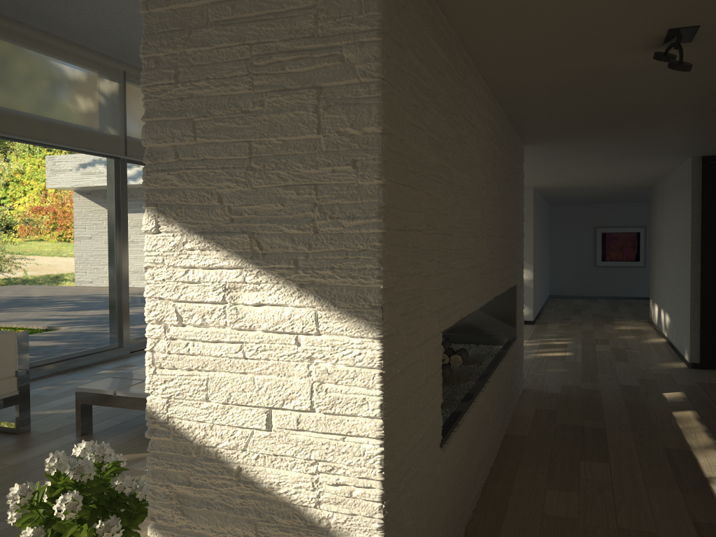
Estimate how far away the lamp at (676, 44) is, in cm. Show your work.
Endpoints: (688, 26), (680, 71)
Actual size ≈ 17.3 cm
Size in pixels = √((688 - 680)² + (71 - 26)²) = 46 px
Focal length ≈ 620 px
Distance = focal length · actual size / size in pixels = 620 · 17.3 / 46 = 233.2 cm
